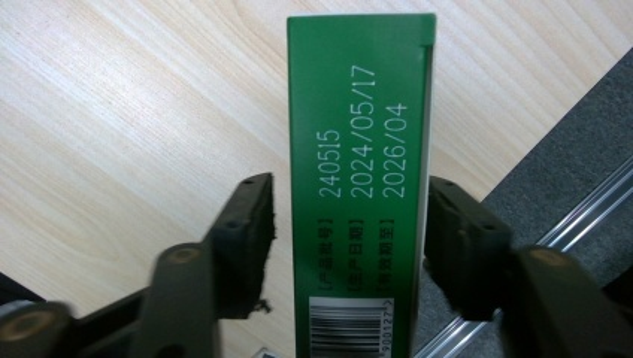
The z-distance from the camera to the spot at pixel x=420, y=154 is 7.3cm.
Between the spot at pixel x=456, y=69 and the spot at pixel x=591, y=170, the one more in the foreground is the spot at pixel x=456, y=69.
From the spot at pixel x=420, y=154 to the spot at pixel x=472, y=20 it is 16.2cm.
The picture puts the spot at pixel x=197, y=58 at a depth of 19.5cm.
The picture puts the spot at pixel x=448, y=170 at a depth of 21.1cm.
